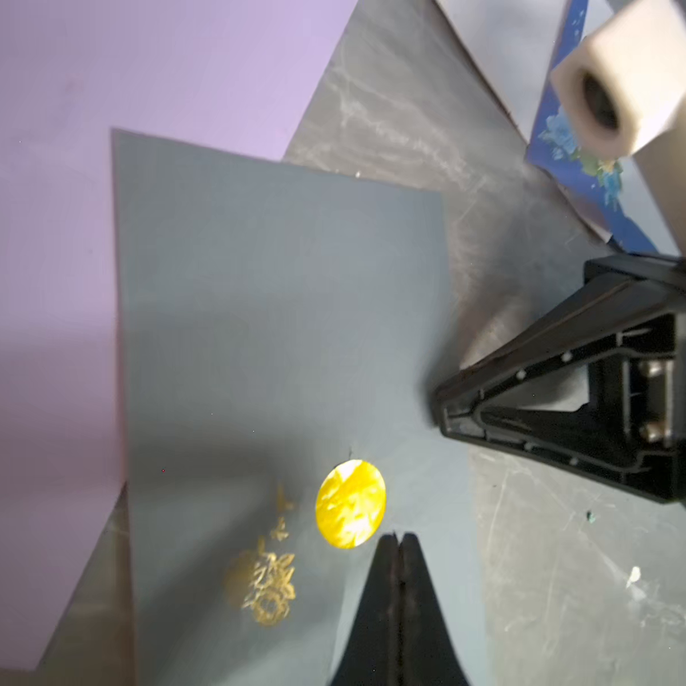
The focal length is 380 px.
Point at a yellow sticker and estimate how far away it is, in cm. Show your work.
Position in the image: (350, 510)
Edge pixels: (316, 504), (385, 504)
Apparent span = 385 - 316 = 69 px
Real span ≈ 2.4 cm
Distance from the camera = focal length × real span / apparent span = 380 × 2.4 / 69 = 13.2 cm
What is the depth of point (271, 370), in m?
0.12
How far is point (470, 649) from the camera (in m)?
0.14
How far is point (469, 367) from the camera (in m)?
0.14
